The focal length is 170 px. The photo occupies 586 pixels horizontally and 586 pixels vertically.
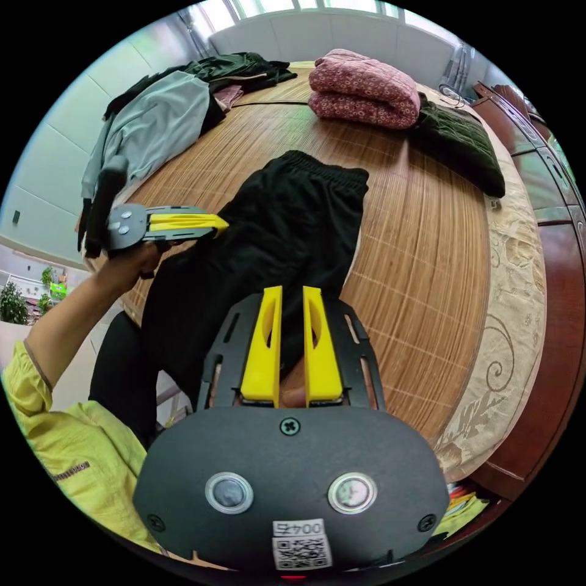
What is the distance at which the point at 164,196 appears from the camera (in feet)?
1.547

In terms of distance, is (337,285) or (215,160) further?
(215,160)

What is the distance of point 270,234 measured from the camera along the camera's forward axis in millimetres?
340

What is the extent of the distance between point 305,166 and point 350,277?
11.37 inches

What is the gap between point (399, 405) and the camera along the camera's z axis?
0.279m

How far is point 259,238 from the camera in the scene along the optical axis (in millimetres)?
342

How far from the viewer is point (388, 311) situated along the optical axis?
12.50 inches

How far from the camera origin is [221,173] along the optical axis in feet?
1.423

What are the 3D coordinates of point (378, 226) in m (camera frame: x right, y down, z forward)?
(0.203, -0.164, 0.345)

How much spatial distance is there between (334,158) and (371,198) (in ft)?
0.560

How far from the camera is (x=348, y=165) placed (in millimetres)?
375

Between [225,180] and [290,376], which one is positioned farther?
[225,180]

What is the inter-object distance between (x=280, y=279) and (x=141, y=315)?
454mm

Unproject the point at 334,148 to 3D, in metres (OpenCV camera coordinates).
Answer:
(0.135, -0.447, 0.389)

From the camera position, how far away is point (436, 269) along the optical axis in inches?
12.16

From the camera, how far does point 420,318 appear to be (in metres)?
0.301

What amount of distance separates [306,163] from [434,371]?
572mm

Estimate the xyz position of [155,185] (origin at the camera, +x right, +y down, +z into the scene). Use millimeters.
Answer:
(-581, -482, 500)

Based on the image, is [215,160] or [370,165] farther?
[215,160]

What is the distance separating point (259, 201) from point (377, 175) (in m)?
0.330

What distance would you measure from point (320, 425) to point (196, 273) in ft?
1.318
